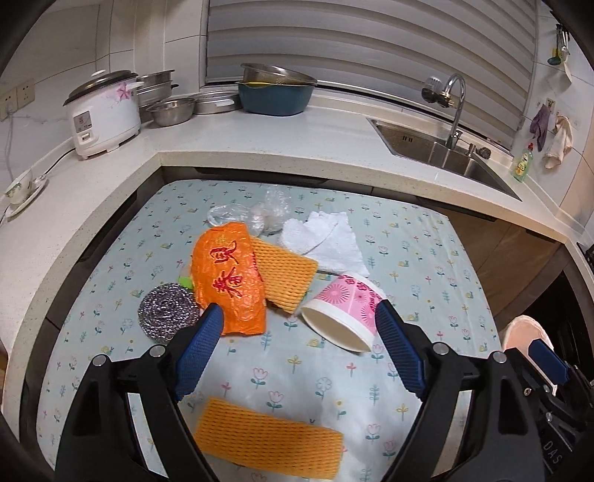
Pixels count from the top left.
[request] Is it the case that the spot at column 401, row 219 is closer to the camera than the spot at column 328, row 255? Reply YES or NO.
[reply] NO.
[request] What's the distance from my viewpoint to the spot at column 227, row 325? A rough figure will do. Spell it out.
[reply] Twenty-three centimetres.
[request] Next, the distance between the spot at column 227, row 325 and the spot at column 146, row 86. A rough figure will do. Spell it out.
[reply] Eighty-four centimetres.
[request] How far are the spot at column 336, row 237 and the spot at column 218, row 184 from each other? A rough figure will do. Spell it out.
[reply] Twenty-nine centimetres.
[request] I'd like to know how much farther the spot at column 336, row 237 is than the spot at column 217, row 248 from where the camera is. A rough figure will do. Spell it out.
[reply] Eleven centimetres.
